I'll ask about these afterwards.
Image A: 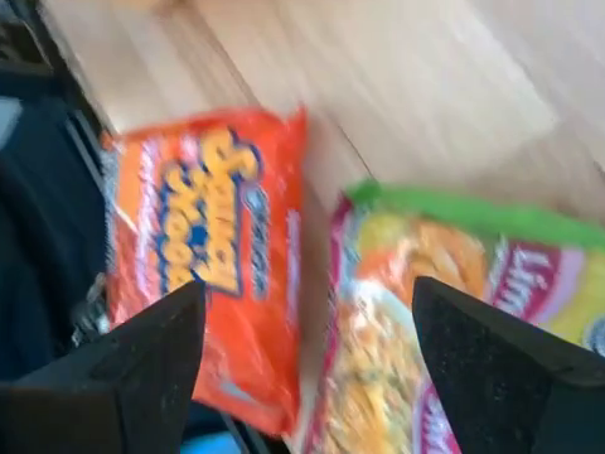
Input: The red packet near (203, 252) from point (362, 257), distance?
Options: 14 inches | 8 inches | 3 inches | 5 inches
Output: 3 inches
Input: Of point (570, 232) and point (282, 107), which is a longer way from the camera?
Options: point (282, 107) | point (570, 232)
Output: point (282, 107)
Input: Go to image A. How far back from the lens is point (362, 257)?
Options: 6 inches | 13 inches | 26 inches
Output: 6 inches
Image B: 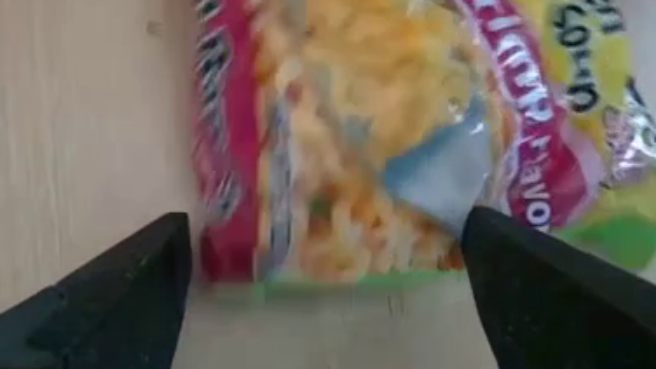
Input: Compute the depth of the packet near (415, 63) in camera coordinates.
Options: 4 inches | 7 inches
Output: 4 inches
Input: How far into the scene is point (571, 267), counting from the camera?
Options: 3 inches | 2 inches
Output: 3 inches
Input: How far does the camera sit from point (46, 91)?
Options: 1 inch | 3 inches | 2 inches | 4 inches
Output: 4 inches
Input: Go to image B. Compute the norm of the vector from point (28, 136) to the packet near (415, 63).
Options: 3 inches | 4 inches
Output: 3 inches
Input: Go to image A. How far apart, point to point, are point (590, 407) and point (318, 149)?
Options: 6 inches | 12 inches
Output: 6 inches
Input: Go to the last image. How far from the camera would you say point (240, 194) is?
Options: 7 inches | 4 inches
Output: 4 inches
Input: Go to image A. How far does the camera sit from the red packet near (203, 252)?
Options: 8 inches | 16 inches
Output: 8 inches
